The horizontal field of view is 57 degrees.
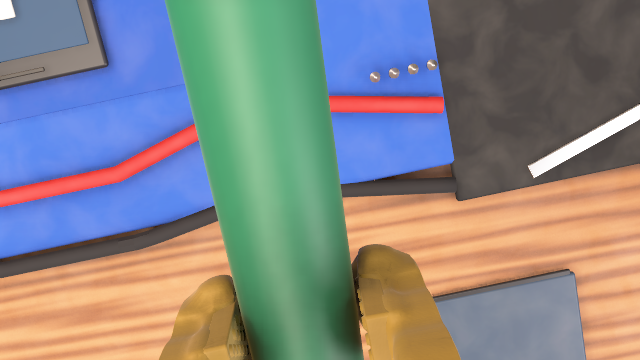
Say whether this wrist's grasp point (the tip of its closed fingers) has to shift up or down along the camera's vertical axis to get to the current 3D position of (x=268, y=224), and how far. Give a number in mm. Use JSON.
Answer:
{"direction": "up", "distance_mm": 26}

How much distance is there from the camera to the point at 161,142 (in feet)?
1.858

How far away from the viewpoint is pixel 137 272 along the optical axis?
0.613m

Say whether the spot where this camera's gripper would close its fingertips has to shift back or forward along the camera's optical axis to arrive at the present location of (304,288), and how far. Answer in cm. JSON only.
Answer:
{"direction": "back", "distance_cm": 3.1}

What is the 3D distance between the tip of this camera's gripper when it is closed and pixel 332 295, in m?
0.030

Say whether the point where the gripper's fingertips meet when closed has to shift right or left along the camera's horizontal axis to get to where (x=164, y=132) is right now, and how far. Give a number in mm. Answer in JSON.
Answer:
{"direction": "left", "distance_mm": 146}

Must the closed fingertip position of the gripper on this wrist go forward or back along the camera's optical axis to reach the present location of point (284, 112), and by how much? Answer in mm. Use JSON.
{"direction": "back", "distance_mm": 39}

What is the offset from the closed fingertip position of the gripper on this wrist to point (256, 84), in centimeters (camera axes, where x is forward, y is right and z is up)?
(-4.1, -0.9, 5.6)

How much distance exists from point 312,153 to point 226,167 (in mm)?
20

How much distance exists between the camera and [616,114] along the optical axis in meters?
0.584

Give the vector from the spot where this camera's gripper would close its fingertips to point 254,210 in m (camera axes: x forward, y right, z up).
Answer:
(-0.035, -0.010, 0.029)

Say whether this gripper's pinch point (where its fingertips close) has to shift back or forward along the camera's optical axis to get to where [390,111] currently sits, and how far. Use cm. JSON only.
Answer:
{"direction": "forward", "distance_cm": 39.8}

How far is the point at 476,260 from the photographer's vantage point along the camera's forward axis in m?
0.621

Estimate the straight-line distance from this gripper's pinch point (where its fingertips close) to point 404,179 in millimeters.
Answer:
430

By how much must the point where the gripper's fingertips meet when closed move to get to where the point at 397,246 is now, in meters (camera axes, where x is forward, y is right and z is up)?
(0.446, 0.085, -0.033)

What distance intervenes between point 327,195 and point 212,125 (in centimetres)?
3.1

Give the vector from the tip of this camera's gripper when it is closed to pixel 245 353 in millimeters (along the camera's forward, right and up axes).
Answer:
(-16, -15, -9)

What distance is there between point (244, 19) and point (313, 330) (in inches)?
2.86

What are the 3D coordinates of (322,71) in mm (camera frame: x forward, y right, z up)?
(140, 1, 26)

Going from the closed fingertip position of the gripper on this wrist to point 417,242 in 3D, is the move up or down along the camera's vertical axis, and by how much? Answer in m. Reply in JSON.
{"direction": "down", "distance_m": 0.029}
